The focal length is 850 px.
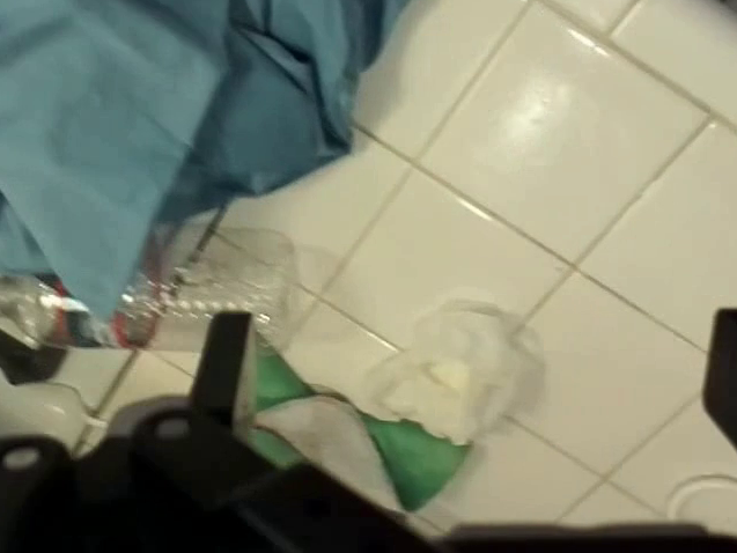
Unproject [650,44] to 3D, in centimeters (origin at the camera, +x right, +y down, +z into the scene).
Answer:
(14.3, -11.8, 43.3)

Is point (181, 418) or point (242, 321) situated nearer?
point (181, 418)

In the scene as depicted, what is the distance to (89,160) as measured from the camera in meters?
0.43

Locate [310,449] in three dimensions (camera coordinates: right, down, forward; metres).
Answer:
(-0.039, 0.113, 0.563)

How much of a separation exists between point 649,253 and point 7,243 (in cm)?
36.4

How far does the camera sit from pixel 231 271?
0.52 meters

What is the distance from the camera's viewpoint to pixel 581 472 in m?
0.57

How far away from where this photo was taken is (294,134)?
0.45m

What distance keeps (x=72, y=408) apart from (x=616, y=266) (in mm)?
403

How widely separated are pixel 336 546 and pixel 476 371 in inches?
17.48

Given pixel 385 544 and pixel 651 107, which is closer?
pixel 385 544

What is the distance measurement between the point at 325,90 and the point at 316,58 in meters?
0.02

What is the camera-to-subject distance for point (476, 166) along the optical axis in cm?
48.1

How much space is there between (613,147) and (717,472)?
228mm

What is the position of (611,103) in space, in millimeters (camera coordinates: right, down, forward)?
(128, -92, 451)

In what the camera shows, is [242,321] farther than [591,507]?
No

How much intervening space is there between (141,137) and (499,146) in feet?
0.64

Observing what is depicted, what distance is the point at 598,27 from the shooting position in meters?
0.43

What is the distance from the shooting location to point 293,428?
56.2 cm

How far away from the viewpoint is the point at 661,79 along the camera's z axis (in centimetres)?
44.0

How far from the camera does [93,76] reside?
0.41 m

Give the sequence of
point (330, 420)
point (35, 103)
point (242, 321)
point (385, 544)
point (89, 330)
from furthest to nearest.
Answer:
point (330, 420)
point (89, 330)
point (35, 103)
point (242, 321)
point (385, 544)

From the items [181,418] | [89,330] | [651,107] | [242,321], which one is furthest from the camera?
[89,330]
